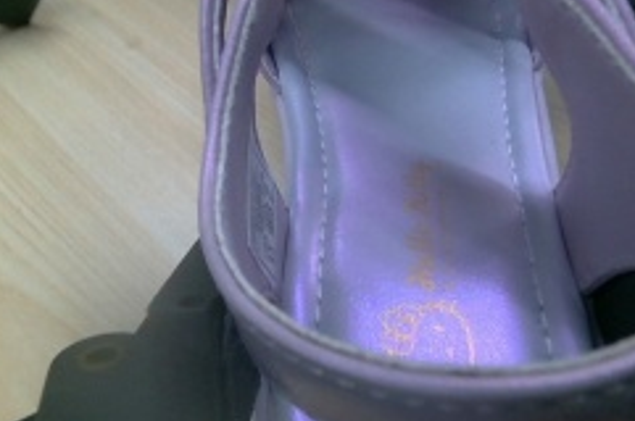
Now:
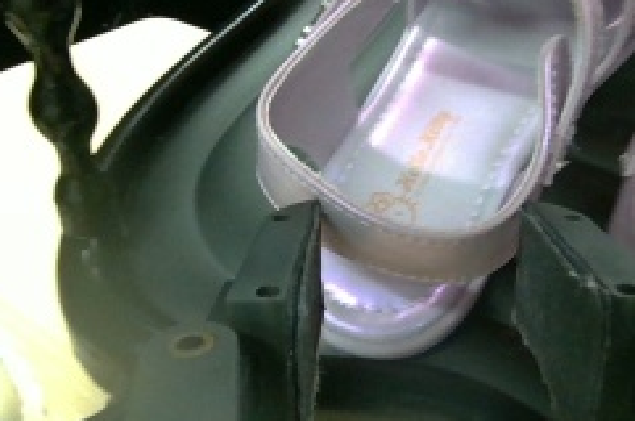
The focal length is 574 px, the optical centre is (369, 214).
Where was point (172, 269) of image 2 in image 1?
out of view
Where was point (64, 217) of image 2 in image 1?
out of view
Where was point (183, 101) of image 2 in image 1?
out of view
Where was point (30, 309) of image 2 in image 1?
out of view
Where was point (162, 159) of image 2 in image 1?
out of view
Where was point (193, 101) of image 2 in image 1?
out of view
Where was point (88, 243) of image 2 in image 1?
out of view
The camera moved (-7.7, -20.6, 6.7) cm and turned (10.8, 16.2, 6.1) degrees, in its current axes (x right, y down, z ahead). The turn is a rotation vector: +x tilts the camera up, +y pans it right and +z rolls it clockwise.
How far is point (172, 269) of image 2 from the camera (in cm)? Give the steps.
Same point in image 1: out of view, so can't triangulate
Depth ~ 16.3 cm
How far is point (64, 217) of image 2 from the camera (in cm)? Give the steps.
Same point in image 1: out of view, so can't triangulate
Depth ~ 15.8 cm
